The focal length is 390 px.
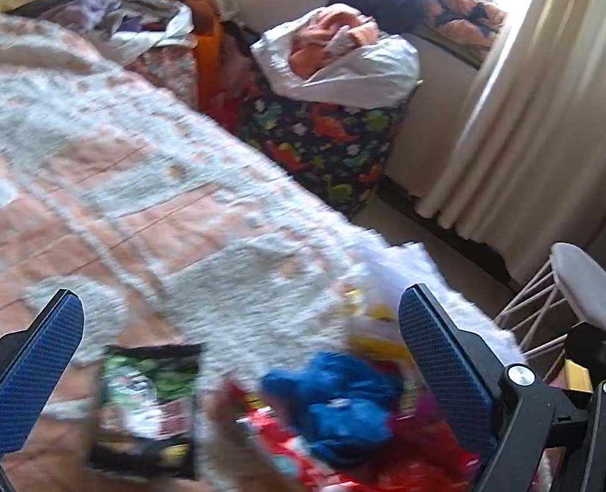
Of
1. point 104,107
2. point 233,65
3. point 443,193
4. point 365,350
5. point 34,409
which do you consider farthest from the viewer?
point 233,65

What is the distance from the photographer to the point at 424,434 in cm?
17.4

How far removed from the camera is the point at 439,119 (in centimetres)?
128.9

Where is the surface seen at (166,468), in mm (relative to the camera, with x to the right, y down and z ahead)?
(-48, 90, 129)

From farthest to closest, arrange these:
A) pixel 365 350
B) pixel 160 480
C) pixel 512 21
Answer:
pixel 512 21
pixel 365 350
pixel 160 480

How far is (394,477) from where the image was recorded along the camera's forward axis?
0.164m

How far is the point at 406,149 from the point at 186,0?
1.027 m

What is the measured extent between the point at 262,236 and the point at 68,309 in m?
0.199

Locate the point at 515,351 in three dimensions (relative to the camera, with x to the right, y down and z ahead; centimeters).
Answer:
(21.7, 11.2, 34.3)

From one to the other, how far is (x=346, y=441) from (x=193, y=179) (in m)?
0.227

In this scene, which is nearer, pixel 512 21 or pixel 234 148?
pixel 234 148

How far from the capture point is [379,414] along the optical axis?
19.3cm

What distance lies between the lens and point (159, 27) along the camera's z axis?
104.6 centimetres

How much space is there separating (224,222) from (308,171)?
0.900m

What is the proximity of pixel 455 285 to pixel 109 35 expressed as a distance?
1.379 m

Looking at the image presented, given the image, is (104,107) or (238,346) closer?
(238,346)

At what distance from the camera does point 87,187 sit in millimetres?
250

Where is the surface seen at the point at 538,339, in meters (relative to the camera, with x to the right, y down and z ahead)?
(0.878, 0.371, 1.223)

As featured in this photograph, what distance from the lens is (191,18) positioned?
1.225 metres

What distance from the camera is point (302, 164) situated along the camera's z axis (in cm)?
114.0

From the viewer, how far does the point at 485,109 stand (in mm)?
1083

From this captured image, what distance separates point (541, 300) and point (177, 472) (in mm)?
966

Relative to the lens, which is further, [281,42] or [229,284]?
[281,42]
